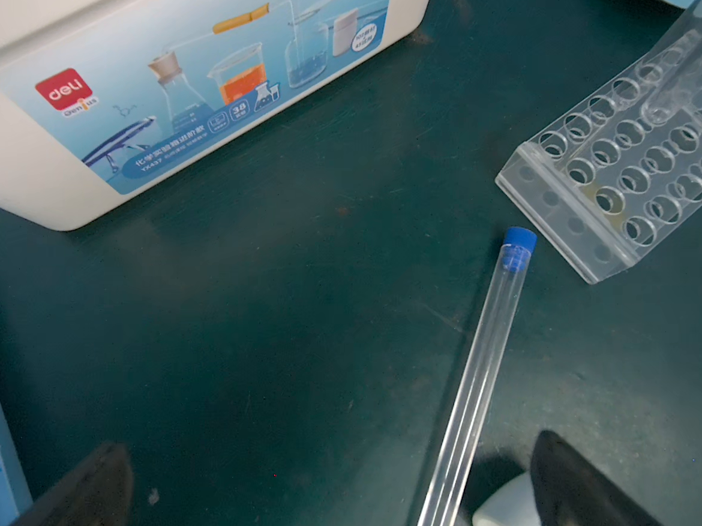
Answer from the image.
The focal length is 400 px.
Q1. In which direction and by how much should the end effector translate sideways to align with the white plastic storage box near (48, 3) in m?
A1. 0.080 m to the left, more or less.

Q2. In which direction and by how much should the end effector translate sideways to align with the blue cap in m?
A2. 0.107 m to the right, more or less.

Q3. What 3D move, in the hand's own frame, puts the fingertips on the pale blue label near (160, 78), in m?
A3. It's 0.067 m to the left, 0.061 m up and 0.116 m forward in the gripper's frame.

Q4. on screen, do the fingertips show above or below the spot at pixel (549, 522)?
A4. The fingertips appear above the spot at pixel (549, 522) in the photo.

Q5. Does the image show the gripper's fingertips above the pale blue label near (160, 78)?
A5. No.

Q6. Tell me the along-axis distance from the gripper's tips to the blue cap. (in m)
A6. The blue cap: 0.127 m.

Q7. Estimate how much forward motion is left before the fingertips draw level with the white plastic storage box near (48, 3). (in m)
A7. 0.073 m from the fingertips.

